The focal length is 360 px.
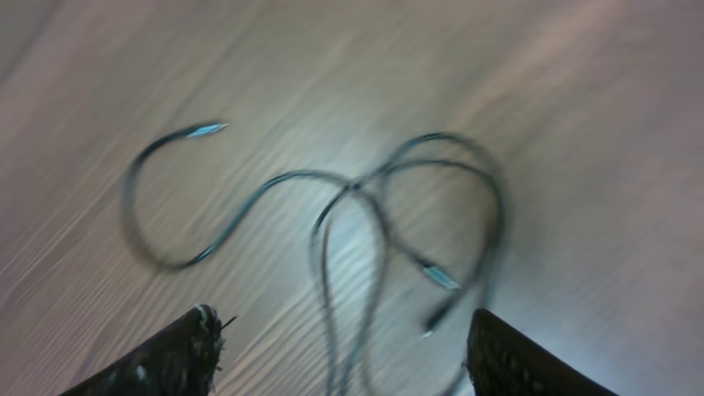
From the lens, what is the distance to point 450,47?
30.8 centimetres

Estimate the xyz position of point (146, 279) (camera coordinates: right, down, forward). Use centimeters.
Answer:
(-19.9, 8.2, 34.8)

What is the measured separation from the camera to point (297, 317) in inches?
12.93

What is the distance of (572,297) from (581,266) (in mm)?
27

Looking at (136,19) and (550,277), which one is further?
(136,19)

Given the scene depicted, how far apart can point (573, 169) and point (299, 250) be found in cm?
24.5

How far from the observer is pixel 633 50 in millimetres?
288

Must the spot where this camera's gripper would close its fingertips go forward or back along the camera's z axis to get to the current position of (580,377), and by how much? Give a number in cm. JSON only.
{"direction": "back", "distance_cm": 3.3}

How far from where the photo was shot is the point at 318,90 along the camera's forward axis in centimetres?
32.4

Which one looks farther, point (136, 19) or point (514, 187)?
point (136, 19)

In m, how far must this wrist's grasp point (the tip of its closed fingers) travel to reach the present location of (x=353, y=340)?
0.246

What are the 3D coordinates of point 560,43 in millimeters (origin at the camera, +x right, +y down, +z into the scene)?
(177, -128, 296)

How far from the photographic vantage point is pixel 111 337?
354mm

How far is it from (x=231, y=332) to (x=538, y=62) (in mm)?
366

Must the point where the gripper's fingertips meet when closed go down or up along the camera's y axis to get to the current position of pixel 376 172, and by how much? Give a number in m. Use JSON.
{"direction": "up", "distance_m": 0.056}

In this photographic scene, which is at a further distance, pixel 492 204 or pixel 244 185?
pixel 244 185

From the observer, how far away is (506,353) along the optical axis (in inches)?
2.95

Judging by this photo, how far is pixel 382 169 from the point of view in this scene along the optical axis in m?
0.317

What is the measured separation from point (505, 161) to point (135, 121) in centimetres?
34.9

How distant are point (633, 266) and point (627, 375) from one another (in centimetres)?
9.0

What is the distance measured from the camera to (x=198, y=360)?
89 millimetres

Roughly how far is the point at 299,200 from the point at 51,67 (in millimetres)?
295

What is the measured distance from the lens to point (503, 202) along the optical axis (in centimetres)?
30.3

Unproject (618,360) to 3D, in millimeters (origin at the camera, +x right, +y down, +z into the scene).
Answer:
(224, 136, 292)

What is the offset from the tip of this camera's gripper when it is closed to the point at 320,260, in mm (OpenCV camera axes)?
(-25, 23, 230)
